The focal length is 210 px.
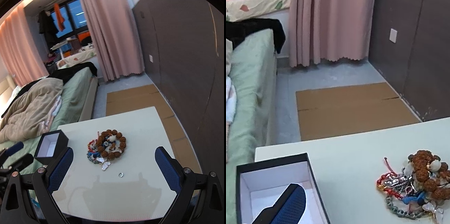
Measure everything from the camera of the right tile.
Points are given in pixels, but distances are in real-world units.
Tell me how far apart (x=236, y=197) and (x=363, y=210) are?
0.170m

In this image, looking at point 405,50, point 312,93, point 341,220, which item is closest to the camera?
point 341,220

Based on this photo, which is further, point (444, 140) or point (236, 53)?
point (236, 53)

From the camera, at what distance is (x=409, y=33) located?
3.861 feet

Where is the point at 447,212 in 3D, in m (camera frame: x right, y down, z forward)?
(0.153, 0.147, 0.246)

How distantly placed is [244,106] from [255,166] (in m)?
0.289

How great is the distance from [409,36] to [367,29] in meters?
0.563

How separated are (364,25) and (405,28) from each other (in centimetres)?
46.9

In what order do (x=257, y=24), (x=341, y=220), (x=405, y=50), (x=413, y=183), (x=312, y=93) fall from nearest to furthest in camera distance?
(x=341, y=220) → (x=413, y=183) → (x=257, y=24) → (x=405, y=50) → (x=312, y=93)

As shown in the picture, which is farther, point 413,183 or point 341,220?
point 413,183

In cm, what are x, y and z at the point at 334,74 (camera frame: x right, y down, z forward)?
(-2.9, -29.9, 166.3)

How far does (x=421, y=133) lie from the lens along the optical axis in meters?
0.396

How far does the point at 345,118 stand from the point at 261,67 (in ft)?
1.959

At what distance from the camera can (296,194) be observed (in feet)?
0.331

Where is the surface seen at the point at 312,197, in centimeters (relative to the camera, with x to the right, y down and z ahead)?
(-4.1, 12.0, 28.0)

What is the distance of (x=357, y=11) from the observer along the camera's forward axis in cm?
152.6

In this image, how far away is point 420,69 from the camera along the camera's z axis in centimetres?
111.2

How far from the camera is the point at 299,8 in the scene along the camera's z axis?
1425 millimetres

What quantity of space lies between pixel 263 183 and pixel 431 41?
1.030 metres

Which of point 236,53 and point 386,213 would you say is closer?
point 386,213

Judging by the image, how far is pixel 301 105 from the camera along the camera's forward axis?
51.34 inches

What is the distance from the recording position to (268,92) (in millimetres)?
828

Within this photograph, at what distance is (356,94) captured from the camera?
1.403 metres
